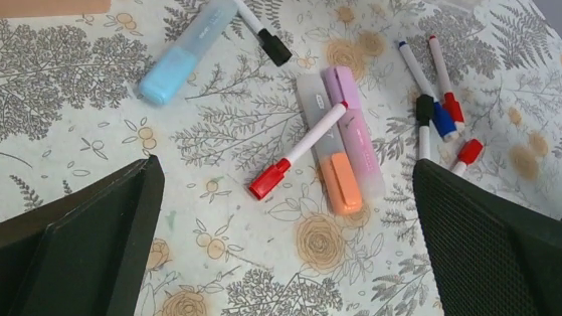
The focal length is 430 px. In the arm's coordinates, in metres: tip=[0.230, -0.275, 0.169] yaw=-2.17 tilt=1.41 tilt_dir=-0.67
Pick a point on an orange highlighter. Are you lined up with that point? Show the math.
Orange highlighter: pixel (329, 150)
Spot straight below the gripper: (185, 251)
Offset right in the picture ≈ 0.103 m
Offset up in the picture ≈ 0.089 m
Picture right, in the arm's axes = (cos(yaw), sin(yaw)) = (cos(-2.17), sin(-2.17)) = (-0.564, -0.826)
Picture up, in the arm's axes = (-sin(yaw), cos(yaw)) = (0.826, -0.564)
Move = offset right * picture right + offset up * picture up = 0.103 * (-0.564, -0.826) + 0.089 * (0.826, -0.564) = (0.015, -0.135) m
Target = tip + move = (0.230, -0.275) + (0.015, -0.135) = (0.245, -0.410) m
Length of the move = sqrt(0.015^2 + (-0.135)^2) = 0.136 m
Lined up (within 0.02 m)? 0.136 >= 0.02, so no
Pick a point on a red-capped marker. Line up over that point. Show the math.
Red-capped marker: pixel (269, 177)
Spot straight below the gripper: (185, 251)
Offset right in the picture ≈ 0.050 m
Offset up in the picture ≈ 0.053 m
Picture right, in the arm's axes = (cos(yaw), sin(yaw)) = (cos(-2.17), sin(-2.17)) = (-0.564, -0.826)
Picture up, in the arm's axes = (-sin(yaw), cos(yaw)) = (0.826, -0.564)
Move = offset right * picture right + offset up * picture up = 0.050 * (-0.564, -0.826) + 0.053 * (0.826, -0.564) = (0.016, -0.071) m
Target = tip + move = (0.230, -0.275) + (0.016, -0.071) = (0.246, -0.346) m
Length of the move = sqrt(0.016^2 + (-0.071)^2) = 0.073 m
Lined up before the move (within 0.02 m)? 0.073 >= 0.02, so no
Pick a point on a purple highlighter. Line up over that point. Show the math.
Purple highlighter: pixel (341, 85)
Spot straight below the gripper: (185, 251)
Offset right in the picture ≈ 0.110 m
Offset up in the picture ≈ 0.144 m
Picture right, in the arm's axes = (cos(yaw), sin(yaw)) = (cos(-2.17), sin(-2.17)) = (-0.564, -0.826)
Picture up, in the arm's axes = (-sin(yaw), cos(yaw)) = (0.826, -0.564)
Move = offset right * picture right + offset up * picture up = 0.110 * (-0.564, -0.826) + 0.144 * (0.826, -0.564) = (0.057, -0.172) m
Target = tip + move = (0.230, -0.275) + (0.057, -0.172) = (0.287, -0.447) m
Length of the move = sqrt(0.057^2 + (-0.172)^2) = 0.181 m
Lined up before the move (within 0.02 m)? 0.181 >= 0.02, so no
